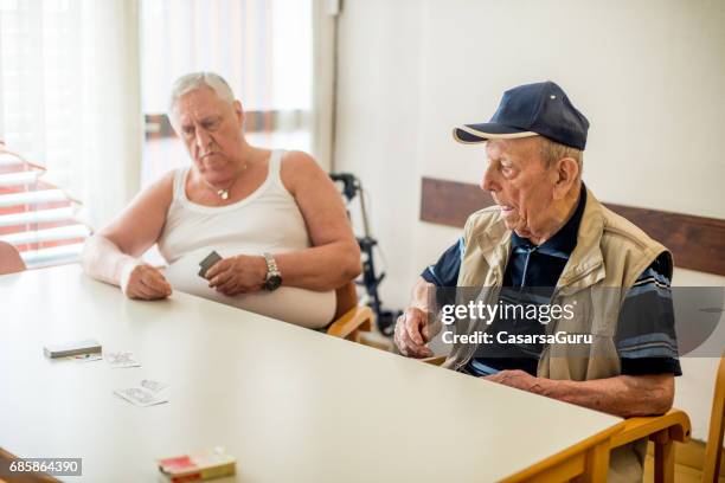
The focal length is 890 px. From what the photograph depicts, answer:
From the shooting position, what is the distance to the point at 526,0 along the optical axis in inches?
140

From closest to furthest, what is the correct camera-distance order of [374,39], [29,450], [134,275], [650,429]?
1. [29,450]
2. [650,429]
3. [134,275]
4. [374,39]

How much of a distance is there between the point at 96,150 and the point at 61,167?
163 millimetres

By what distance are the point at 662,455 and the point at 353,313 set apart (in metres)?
1.07

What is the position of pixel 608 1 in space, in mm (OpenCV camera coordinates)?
(913, -891, 3322)

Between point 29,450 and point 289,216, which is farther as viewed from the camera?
point 289,216

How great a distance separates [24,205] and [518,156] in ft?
6.80

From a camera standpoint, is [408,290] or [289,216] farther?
[408,290]

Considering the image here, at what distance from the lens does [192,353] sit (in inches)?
81.1

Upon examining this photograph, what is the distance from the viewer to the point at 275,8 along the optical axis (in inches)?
166

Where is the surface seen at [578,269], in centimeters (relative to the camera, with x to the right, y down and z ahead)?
(49, 6, 202)

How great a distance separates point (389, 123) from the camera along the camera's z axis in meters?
4.41

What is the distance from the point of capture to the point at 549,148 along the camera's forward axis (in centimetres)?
205

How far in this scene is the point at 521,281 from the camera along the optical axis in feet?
7.20

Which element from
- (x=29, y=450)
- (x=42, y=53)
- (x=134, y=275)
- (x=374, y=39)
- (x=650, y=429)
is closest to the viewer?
(x=29, y=450)

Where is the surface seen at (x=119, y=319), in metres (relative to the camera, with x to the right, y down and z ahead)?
(-0.63, 0.20, 2.32)

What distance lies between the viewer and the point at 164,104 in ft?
12.4

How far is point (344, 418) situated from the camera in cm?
169

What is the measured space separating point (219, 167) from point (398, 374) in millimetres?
1200

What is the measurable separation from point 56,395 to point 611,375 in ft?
3.92

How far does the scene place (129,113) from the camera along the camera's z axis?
353cm

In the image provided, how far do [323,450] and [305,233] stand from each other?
1.39m

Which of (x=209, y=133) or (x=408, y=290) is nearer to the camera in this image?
(x=209, y=133)
